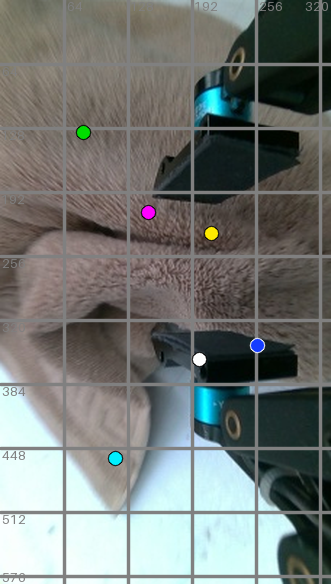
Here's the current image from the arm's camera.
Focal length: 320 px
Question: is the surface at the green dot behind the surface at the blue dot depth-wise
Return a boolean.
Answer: True

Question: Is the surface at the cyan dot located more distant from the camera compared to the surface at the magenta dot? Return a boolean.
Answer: True

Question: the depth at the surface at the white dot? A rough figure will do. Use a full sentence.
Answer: From where the picture was taken, the surface at the white dot is about 77 millimeters away.

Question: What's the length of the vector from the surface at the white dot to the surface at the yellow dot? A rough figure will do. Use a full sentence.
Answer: The real-world distance between the surface at the white dot and the surface at the yellow dot is approximately 67 millimeters.

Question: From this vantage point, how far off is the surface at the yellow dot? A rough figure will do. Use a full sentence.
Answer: The camera sees the surface at the yellow dot at a depth of 130 millimeters.

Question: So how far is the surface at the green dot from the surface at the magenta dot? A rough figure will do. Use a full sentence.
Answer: The distance separating the surface at the green dot and the surface at the magenta dot is roughly 46 millimeters.

